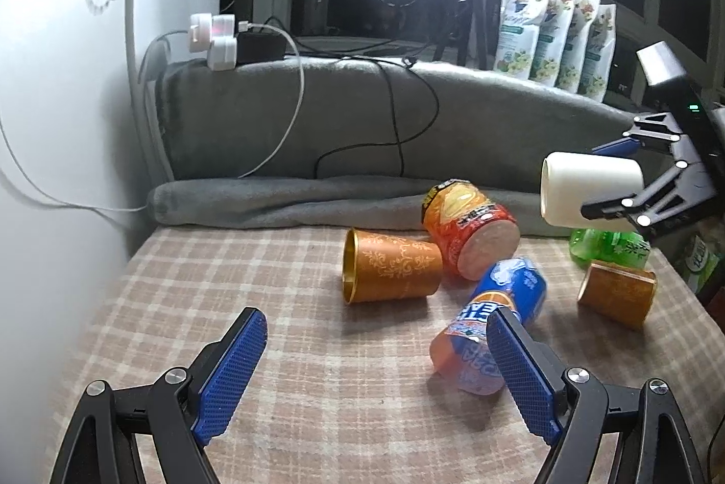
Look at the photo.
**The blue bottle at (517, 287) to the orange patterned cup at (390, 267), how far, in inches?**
4.3 in.

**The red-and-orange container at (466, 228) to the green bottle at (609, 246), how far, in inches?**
8.8 in.

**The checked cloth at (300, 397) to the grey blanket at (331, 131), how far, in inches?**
11.7 in.

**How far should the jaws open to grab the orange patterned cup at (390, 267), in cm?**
5.8 cm.

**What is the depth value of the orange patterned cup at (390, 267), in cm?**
26.7 cm.

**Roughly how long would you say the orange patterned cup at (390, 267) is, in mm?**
99 mm.

